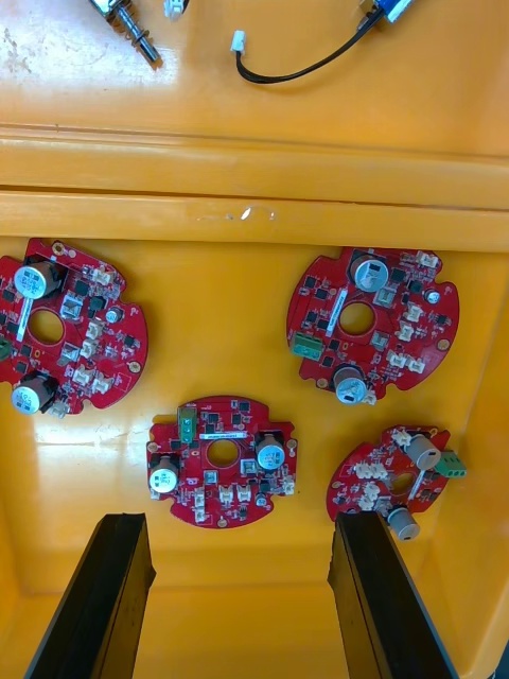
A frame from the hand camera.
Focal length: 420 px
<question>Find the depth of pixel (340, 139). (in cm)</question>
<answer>About 19.7 cm.</answer>
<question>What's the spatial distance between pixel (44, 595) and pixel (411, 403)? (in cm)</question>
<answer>About 29.5 cm.</answer>
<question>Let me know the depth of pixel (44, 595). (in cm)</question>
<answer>About 30.1 cm.</answer>
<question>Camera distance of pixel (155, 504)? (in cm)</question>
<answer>About 27.7 cm.</answer>
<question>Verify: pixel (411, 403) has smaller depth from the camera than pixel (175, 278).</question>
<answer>No.</answer>
